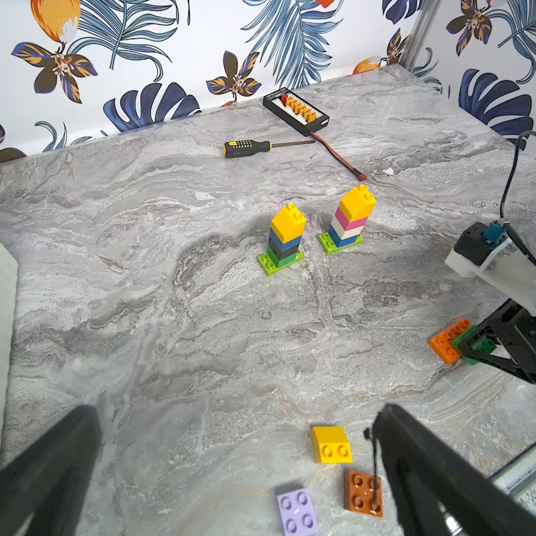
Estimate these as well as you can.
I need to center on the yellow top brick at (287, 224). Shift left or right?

The answer is right.

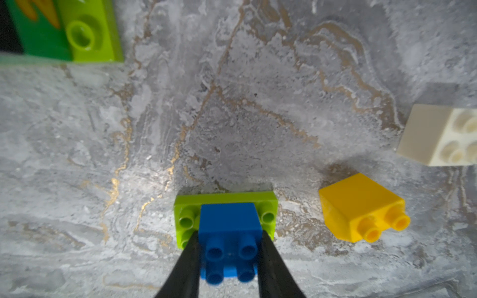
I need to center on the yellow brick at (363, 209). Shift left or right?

The answer is right.

